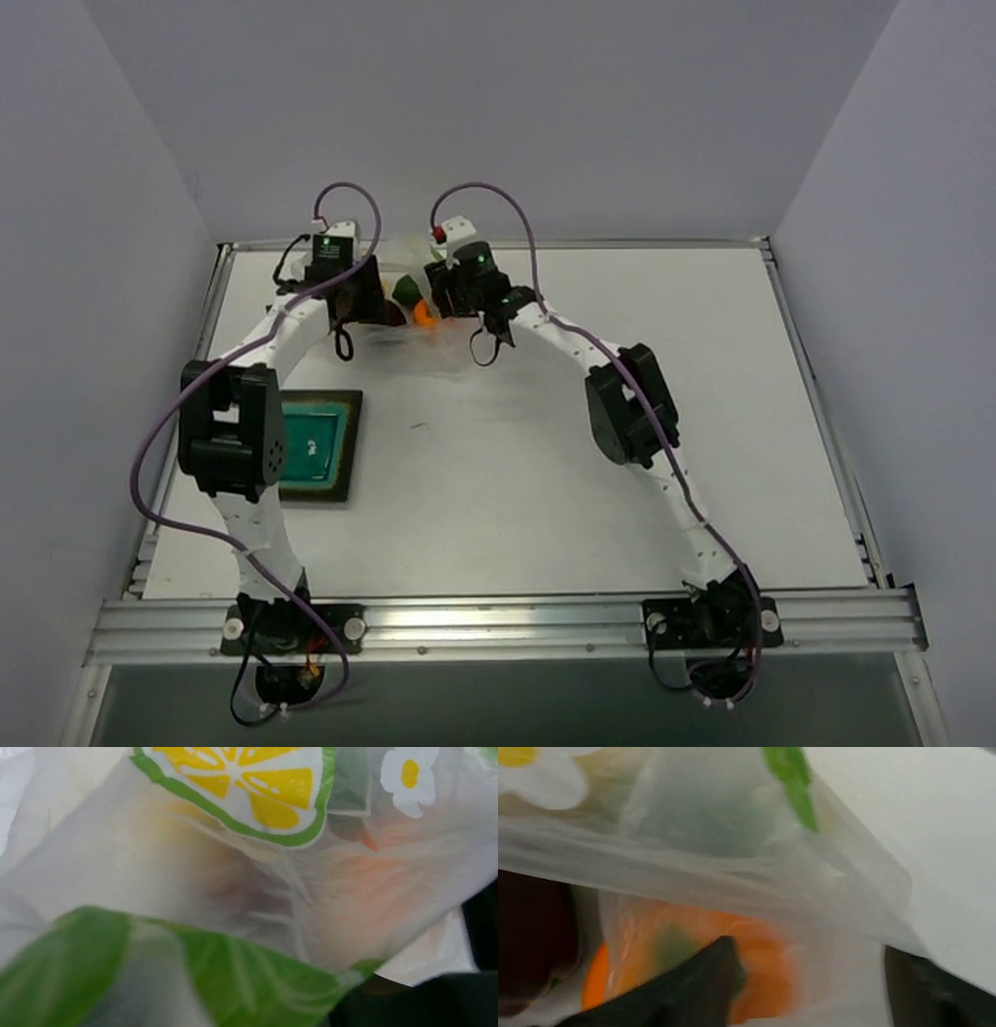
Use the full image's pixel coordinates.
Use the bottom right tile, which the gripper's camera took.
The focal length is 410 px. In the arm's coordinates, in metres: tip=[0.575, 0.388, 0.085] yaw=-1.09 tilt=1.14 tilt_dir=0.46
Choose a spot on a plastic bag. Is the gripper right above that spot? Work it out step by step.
Plastic bag: pixel (687, 836)
Going straight down, the gripper lands at: (805, 959)
Error right in the picture ≈ -0.058 m
Error up in the picture ≈ 0.057 m
Picture right, in the arm's axes = (cos(yaw), sin(yaw)) = (cos(-1.09), sin(-1.09)) = (0.462, -0.887)
Picture up, in the arm's axes = (-sin(yaw), cos(yaw)) = (0.887, 0.462)
Move = error right × picture right + error up × picture up = -0.058 × (0.462, -0.887) + 0.057 × (0.887, 0.462) = (0.024, 0.078) m
Target = tip + move = (0.575, 0.388) + (0.024, 0.078) = (0.599, 0.466) m
Distance to move = √(0.024² + 0.078²) = 0.082 m
Lined up (within 0.02 m)? 0.082 ≥ 0.02, so no
